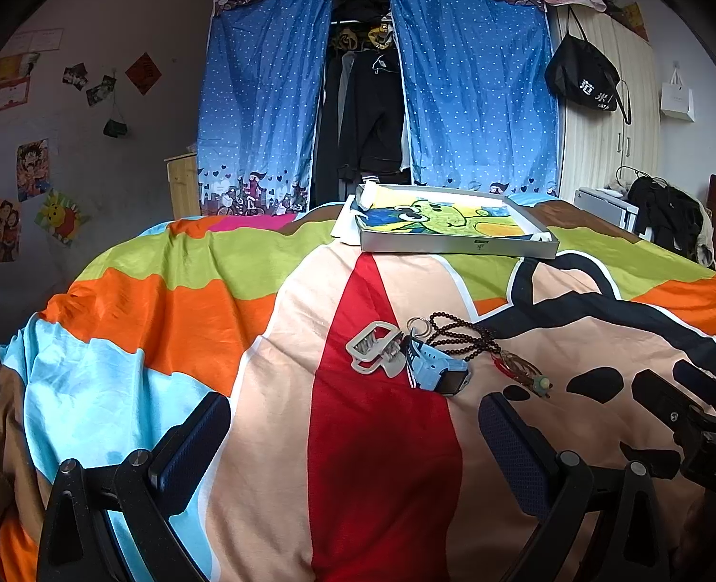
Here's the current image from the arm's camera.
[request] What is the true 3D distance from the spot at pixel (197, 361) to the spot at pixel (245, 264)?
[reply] roughly 23.4 cm
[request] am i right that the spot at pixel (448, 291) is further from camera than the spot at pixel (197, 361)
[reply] yes
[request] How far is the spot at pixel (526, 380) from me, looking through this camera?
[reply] roughly 27.8 cm
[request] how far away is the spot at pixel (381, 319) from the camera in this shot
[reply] roughly 37.5 cm
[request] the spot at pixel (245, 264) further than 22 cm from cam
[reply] yes
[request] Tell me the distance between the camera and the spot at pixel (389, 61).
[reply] roughly 100.0 cm
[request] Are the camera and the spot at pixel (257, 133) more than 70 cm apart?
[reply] yes
